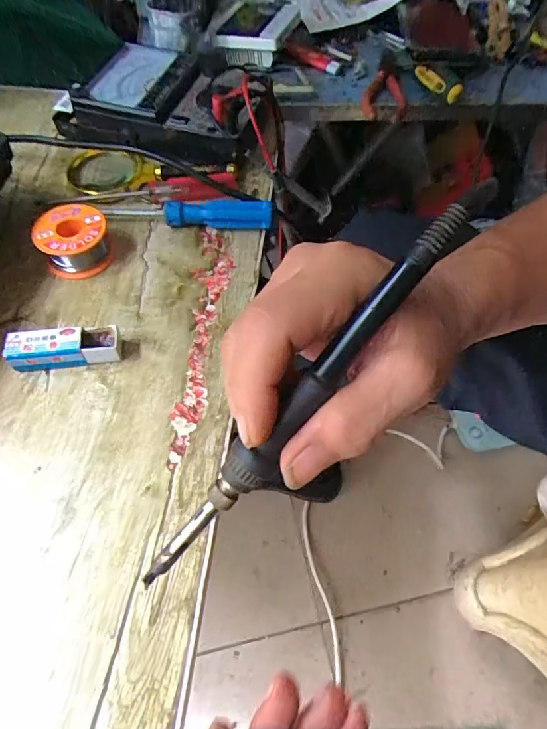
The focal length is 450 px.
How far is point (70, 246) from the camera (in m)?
0.34
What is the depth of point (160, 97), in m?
0.42
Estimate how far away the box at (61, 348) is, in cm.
31.2
